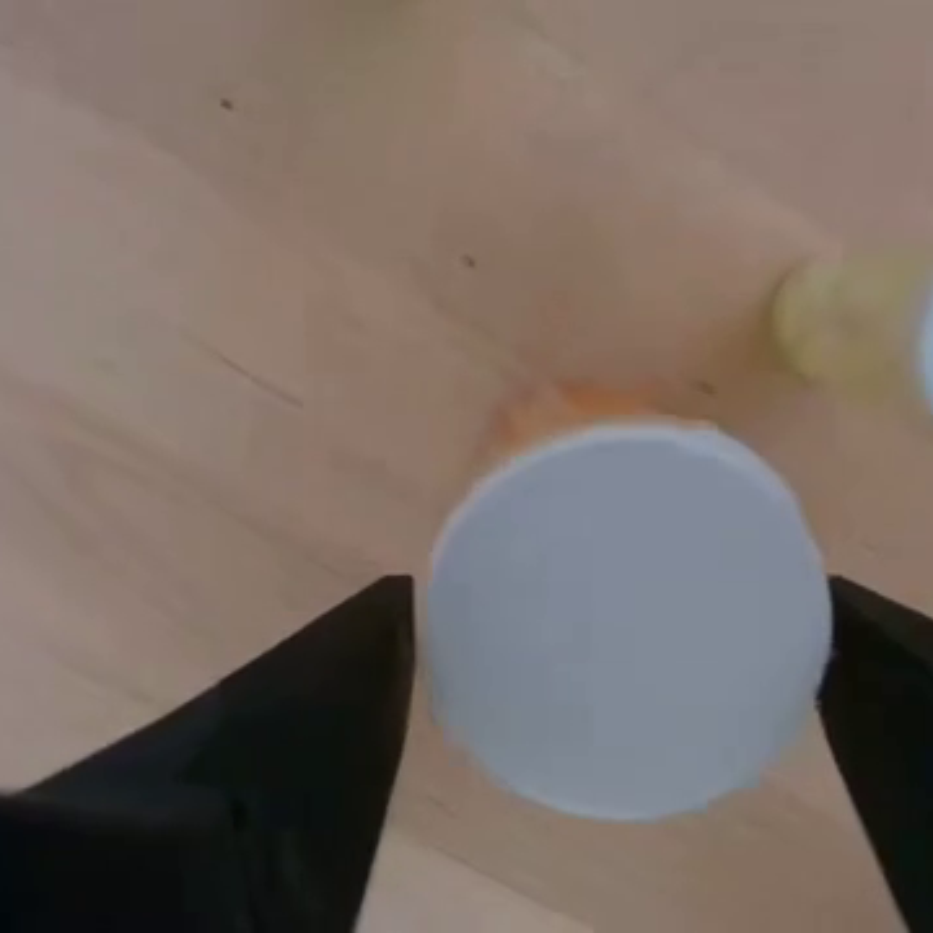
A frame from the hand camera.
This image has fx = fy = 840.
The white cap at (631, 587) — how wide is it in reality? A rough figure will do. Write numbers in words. forty-three millimetres
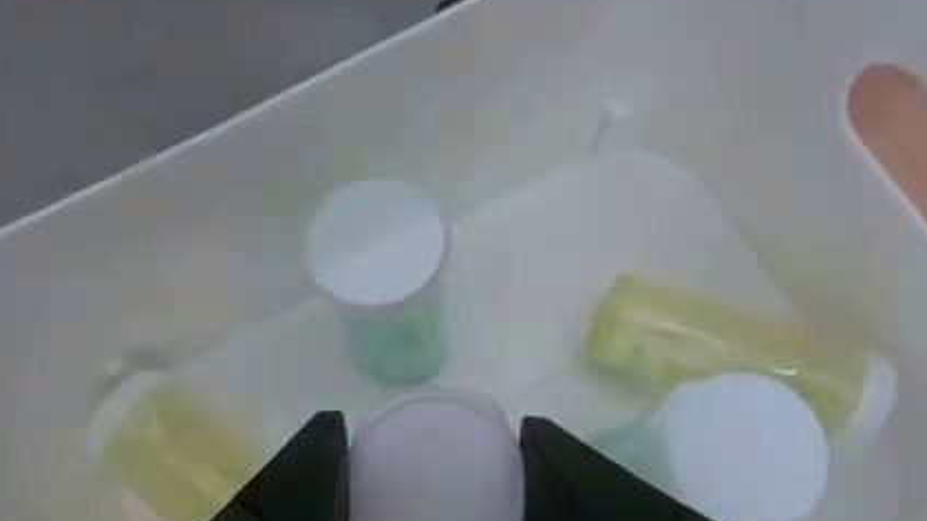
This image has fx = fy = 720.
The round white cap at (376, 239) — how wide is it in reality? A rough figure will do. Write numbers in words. twenty-six millimetres
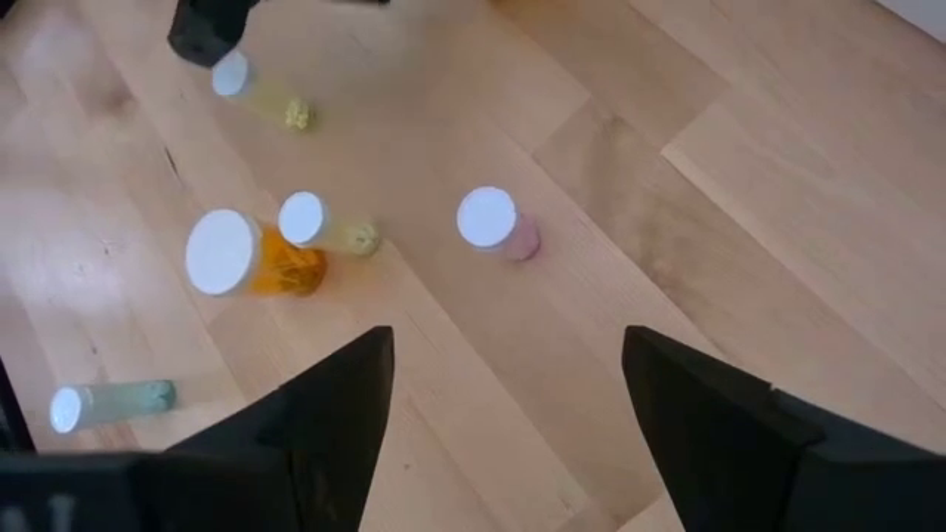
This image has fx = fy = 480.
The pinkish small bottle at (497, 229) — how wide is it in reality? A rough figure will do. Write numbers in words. twenty-four millimetres
